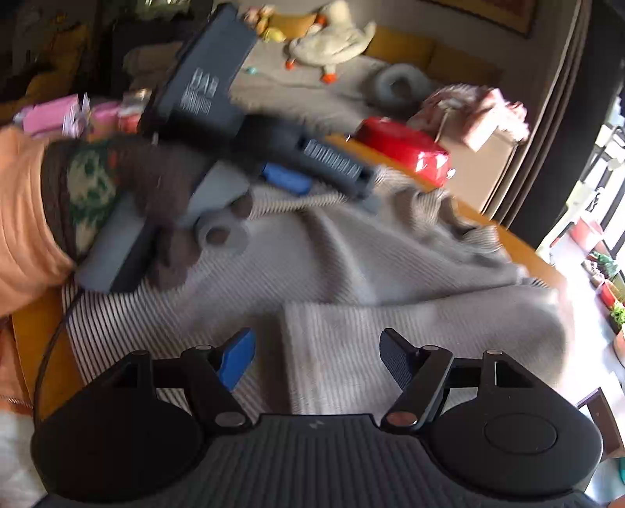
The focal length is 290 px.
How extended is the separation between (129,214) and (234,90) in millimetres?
1367

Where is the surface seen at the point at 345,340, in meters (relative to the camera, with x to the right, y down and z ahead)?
(0.019, 0.048, 0.183)

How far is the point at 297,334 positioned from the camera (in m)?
0.181

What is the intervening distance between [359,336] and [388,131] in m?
0.597

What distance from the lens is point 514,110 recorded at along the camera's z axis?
690 millimetres

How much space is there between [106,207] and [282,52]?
199.4cm

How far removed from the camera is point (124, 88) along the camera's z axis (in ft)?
5.509

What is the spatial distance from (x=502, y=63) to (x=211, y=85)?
1748 millimetres

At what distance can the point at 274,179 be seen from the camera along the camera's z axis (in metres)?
0.276

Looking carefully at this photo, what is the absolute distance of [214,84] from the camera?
12.1 cm

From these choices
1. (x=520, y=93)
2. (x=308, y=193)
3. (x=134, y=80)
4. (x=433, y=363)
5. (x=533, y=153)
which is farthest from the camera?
(x=134, y=80)

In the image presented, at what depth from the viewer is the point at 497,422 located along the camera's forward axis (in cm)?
4.9

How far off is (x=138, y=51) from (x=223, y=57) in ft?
8.240

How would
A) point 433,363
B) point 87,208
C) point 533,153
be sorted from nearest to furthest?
point 433,363 < point 87,208 < point 533,153

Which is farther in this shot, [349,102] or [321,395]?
[349,102]

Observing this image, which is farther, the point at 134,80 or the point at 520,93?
the point at 134,80

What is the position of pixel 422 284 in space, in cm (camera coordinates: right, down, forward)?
(9.2, 1.7, 24.1)

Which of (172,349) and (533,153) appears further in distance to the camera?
(533,153)

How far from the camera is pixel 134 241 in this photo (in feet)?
0.494

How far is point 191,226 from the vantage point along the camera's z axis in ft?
0.570

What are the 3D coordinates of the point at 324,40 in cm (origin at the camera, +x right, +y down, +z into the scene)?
(4.4, -135.3, 136.7)

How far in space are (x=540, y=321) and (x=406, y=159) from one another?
463 mm

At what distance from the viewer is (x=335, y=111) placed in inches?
42.74
